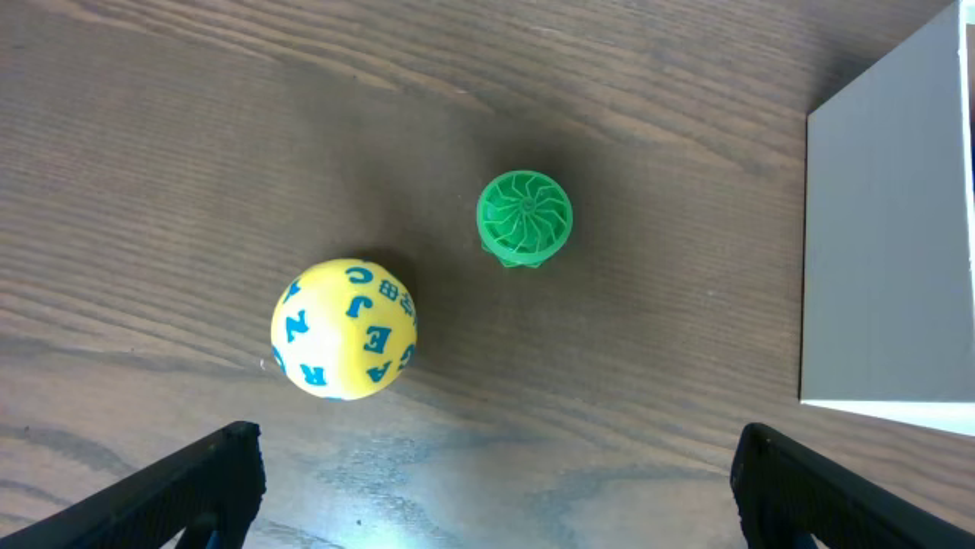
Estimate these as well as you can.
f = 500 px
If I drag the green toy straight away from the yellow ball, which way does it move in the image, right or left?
right

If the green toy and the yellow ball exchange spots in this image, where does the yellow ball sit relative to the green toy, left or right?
right

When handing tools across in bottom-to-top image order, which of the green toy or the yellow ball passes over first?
the yellow ball

